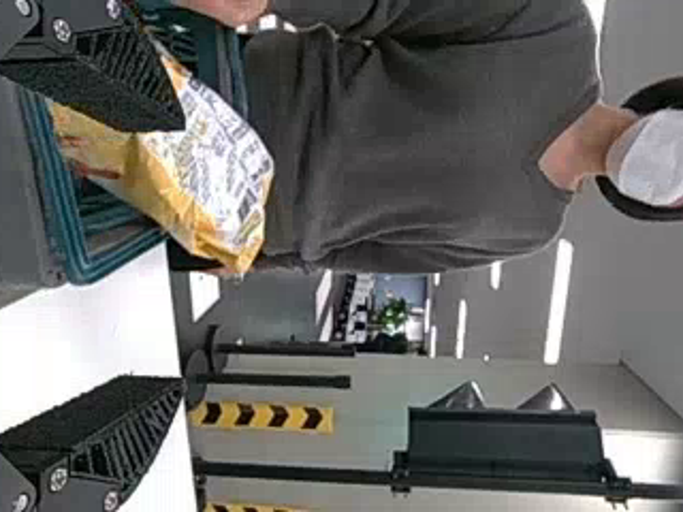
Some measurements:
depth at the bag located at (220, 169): 337 millimeters.
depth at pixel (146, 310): 614 millimeters.
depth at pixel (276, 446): 2610 millimeters.
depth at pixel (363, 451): 2551 millimeters.
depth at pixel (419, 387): 2849 millimeters.
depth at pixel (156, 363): 648 millimeters.
